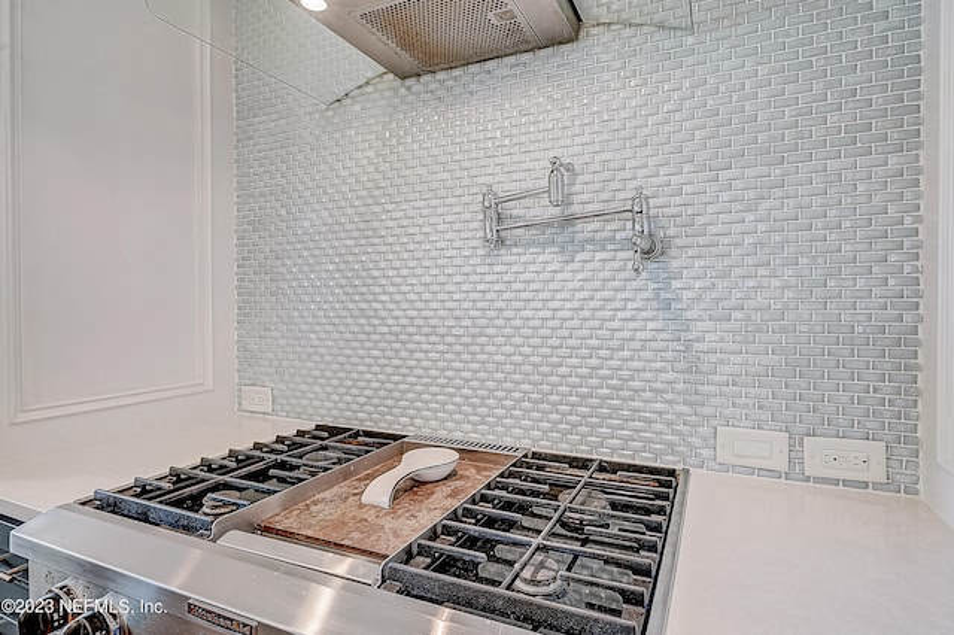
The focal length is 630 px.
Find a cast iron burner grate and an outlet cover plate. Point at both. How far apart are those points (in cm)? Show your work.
Cast iron burner grate: at (236, 479), depth ≈ 91.8 cm
Outlet cover plate: at (845, 459), depth ≈ 88.6 cm
Offset in the image plane ≈ 87.3 cm
Depth offset = 91.8 - 88.6 = 3.2 cm
Distance = √(offset in the image plane² + depth offset²) = √(87.3² + 3.2²) = 87.4 cm
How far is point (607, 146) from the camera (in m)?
1.028
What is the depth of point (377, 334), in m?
1.229
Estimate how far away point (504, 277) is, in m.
1.107
